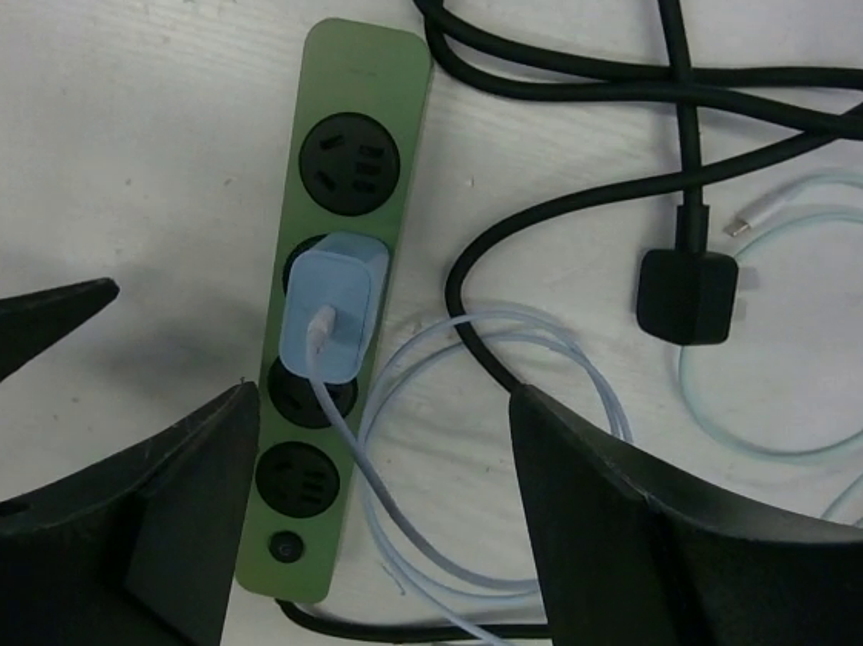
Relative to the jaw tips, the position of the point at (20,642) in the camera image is lower.
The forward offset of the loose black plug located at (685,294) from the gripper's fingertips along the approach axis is 6.8 cm.
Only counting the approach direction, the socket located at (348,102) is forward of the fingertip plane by 11.6 cm.
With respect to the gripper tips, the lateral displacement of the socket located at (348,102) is 1.3 cm left.
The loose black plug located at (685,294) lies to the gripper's right.
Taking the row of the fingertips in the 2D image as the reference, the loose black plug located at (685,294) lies above it.
